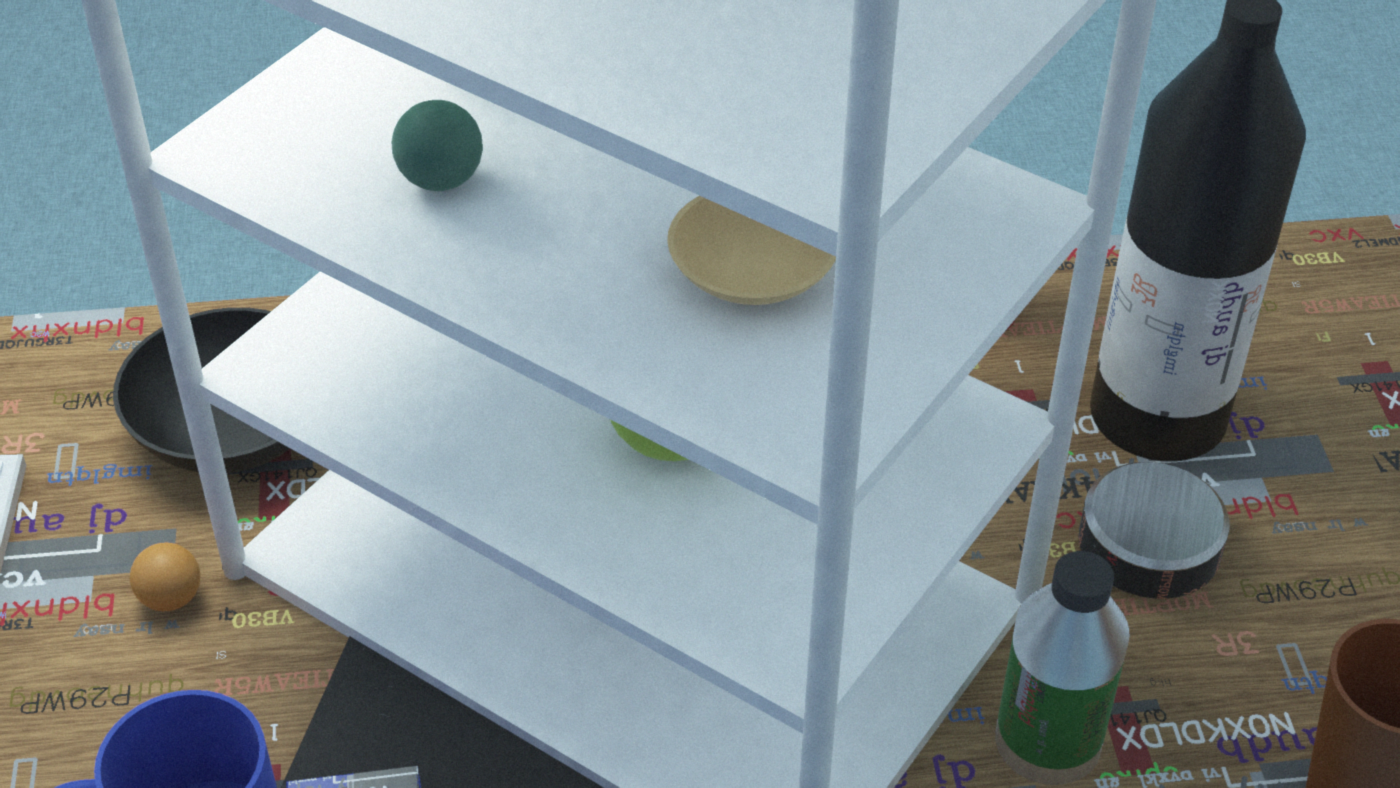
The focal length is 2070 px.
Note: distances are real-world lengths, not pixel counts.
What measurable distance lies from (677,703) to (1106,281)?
1.524ft

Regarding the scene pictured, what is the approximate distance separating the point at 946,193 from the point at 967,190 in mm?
11

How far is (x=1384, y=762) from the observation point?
3.415 feet

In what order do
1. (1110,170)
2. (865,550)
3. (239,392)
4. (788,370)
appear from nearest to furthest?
(788,370)
(1110,170)
(865,550)
(239,392)

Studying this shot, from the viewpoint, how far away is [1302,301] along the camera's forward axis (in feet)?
4.60

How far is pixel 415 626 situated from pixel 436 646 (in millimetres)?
20

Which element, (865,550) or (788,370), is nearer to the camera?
(788,370)

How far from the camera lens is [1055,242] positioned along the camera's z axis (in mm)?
972

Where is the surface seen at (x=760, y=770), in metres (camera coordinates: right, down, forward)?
(0.033, 0.204, 1.121)

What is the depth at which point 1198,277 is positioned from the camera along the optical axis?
1.19 m

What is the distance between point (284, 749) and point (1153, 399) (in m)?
0.56

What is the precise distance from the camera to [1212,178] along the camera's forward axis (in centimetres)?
113.7

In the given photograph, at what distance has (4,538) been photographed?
4.058 ft

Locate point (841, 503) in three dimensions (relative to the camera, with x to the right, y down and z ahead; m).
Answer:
(0.057, 0.044, 0.836)

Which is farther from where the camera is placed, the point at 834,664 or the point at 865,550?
the point at 865,550

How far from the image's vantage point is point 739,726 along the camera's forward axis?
3.743 feet

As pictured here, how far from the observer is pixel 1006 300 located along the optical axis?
94.4 centimetres
